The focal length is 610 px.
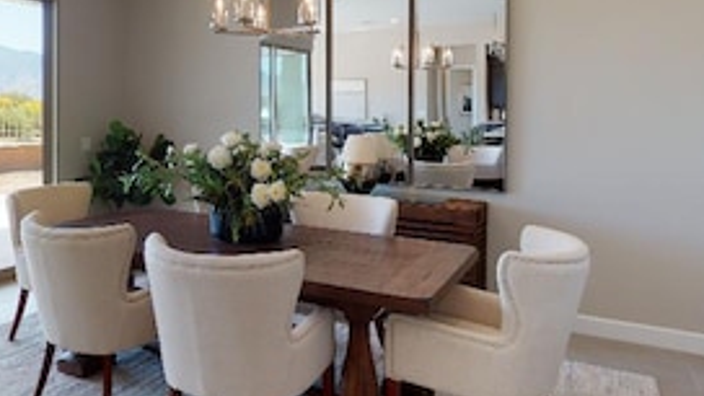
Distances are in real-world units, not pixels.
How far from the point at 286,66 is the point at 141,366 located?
2680mm

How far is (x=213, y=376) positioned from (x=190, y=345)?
136 mm

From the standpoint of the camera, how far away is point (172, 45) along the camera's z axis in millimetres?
5352

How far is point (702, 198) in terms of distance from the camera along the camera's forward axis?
13.1 feet

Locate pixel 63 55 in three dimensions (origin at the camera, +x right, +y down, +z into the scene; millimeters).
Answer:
(-2530, -1236, 4856)

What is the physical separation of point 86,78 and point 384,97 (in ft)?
8.79

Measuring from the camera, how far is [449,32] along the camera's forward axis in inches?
173

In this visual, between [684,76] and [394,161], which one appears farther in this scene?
[394,161]

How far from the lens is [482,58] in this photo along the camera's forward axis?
4353 millimetres

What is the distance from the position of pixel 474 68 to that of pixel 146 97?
2.98 m

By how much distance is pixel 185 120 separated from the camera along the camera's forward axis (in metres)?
5.36

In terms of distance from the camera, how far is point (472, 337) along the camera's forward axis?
2.39 metres

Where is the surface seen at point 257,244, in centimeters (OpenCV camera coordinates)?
(-48, 22, 288)

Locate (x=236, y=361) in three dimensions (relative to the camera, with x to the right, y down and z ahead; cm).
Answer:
(-43, 56, 212)

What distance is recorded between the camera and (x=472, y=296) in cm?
292

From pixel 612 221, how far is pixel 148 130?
3801 mm

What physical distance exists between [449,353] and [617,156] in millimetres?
2241

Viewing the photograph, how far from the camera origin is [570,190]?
4.24m

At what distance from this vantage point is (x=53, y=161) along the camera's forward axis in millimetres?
4903
